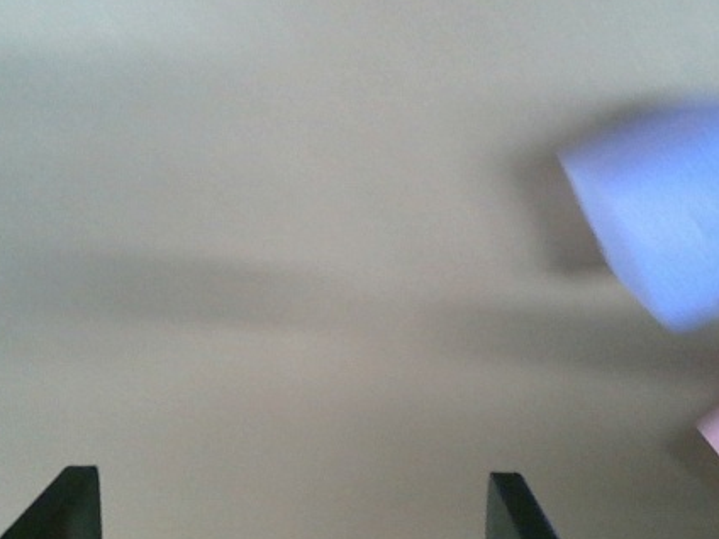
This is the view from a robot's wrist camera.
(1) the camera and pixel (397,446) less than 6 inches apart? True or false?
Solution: false
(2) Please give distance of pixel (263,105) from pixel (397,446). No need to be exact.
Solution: approx 7 inches
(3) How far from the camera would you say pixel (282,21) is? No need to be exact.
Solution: Close to 11 inches.
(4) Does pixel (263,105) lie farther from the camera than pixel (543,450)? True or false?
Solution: false
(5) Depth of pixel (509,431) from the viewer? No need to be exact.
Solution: Depth: 13 inches.
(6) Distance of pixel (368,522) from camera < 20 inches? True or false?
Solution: true
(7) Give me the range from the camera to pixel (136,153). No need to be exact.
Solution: 12 inches from the camera.
